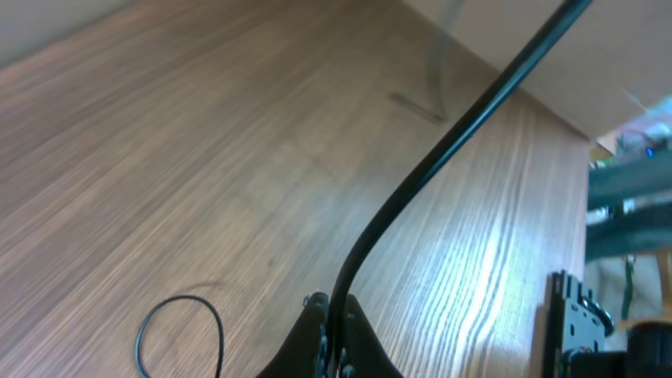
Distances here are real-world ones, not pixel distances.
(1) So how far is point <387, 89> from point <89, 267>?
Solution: 477 millimetres or so.
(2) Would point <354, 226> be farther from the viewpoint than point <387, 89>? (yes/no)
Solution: no
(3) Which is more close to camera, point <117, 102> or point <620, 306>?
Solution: The nearer one is point <117, 102>.
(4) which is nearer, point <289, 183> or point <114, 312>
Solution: That's point <114, 312>.
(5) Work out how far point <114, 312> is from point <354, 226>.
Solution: Straight line: 266 millimetres.
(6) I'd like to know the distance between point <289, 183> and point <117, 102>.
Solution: Estimated: 222 millimetres.
